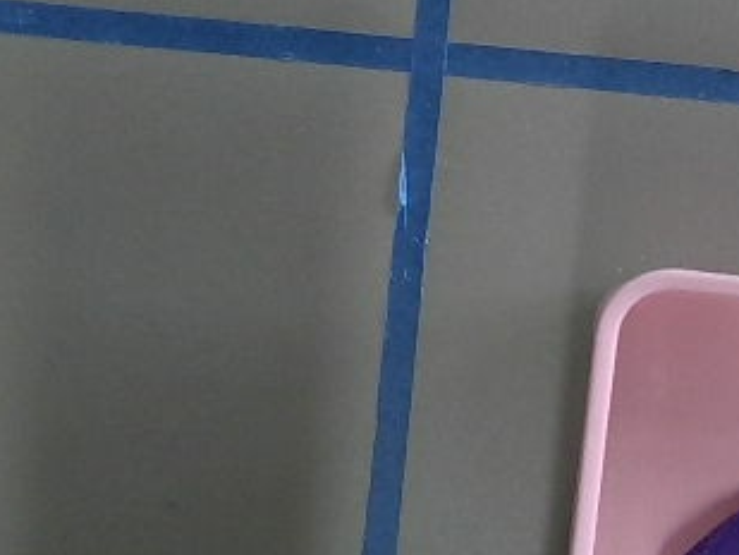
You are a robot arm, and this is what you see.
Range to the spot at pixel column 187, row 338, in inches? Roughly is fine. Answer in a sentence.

The z-distance from the camera to the spot at pixel column 187, row 338 is 13 in.

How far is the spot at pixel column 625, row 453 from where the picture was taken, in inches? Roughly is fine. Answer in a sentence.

In camera coordinates, the spot at pixel column 625, row 453 has a depth of 13 in.

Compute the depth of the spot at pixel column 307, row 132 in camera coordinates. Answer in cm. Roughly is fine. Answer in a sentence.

The camera is separated from the spot at pixel column 307, row 132 by 33 cm.

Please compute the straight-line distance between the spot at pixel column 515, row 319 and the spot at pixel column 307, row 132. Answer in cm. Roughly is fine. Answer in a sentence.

From the spot at pixel column 515, row 319 to the spot at pixel column 307, row 132 it is 8 cm.

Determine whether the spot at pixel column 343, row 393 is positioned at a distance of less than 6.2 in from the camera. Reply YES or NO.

NO.

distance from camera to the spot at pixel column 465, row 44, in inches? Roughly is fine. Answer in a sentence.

Along the camera's viewing axis, the spot at pixel column 465, row 44 is 13 in out.

